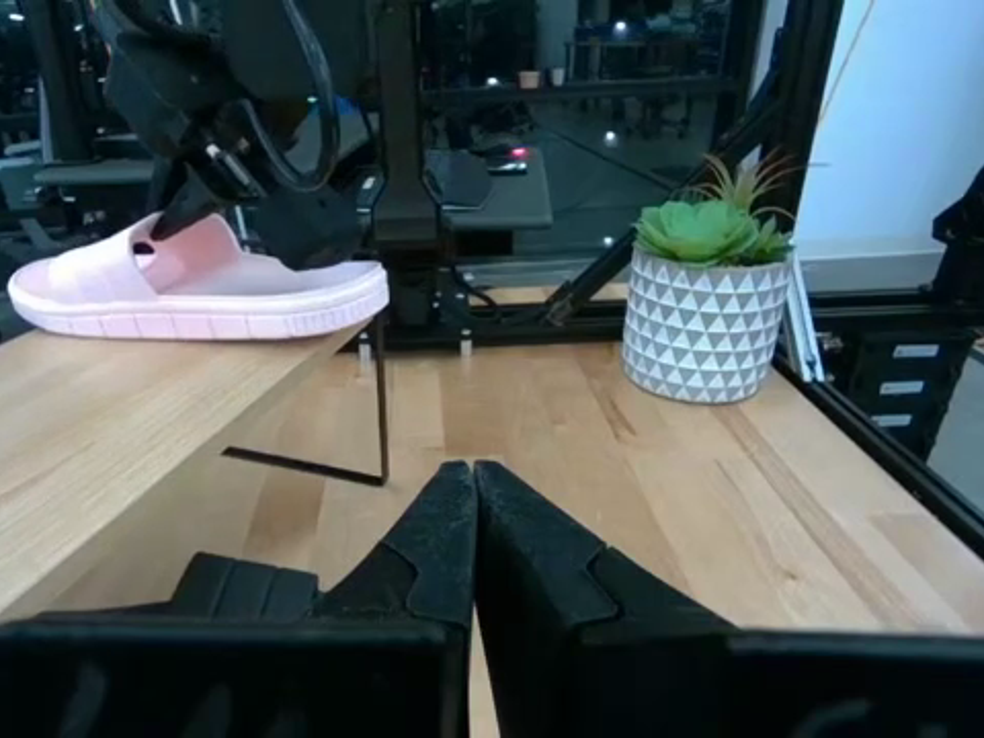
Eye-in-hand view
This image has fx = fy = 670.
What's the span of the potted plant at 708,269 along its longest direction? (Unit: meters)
0.218
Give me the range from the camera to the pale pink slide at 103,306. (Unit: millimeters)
396
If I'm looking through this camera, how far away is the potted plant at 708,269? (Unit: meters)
0.545
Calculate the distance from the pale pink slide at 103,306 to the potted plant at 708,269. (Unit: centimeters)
45.6
